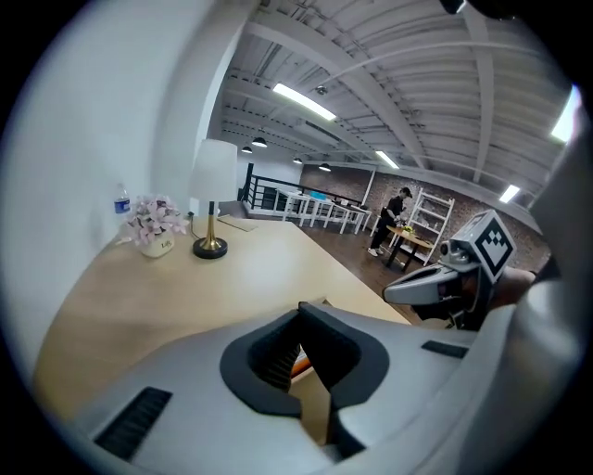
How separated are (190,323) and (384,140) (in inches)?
176.25

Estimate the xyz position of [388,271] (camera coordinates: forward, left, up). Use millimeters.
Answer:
(2399, -1772, -670)

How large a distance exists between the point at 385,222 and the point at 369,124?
223.6 centimetres

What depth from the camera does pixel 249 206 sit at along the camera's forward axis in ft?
10.75

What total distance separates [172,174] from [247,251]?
2.721 ft

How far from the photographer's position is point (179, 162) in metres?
0.71

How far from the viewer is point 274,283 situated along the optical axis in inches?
16.70

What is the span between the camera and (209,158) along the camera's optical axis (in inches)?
12.77

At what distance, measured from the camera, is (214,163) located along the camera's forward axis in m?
0.34

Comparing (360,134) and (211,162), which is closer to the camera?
(211,162)

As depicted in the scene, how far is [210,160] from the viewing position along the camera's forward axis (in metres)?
0.33

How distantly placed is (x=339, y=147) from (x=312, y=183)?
1.71 metres

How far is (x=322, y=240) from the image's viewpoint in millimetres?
2935

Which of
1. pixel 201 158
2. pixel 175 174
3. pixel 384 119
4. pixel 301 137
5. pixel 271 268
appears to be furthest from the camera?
pixel 301 137

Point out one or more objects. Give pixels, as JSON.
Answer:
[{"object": "pack", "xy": [298, 363]}]

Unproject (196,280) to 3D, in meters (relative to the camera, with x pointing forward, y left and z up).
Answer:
(0.335, 0.283, -0.123)

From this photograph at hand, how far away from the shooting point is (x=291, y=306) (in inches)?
14.12

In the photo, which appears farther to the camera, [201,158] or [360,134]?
[360,134]
